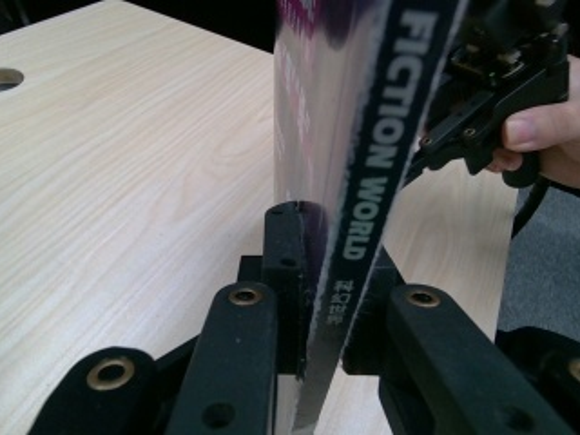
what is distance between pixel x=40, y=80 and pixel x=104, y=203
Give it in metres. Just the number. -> 0.209
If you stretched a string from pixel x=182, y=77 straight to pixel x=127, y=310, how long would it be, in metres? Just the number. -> 0.301
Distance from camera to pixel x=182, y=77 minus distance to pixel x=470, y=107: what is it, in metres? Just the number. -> 0.229
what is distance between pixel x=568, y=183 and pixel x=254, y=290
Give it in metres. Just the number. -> 0.285
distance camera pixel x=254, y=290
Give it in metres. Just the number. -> 0.077
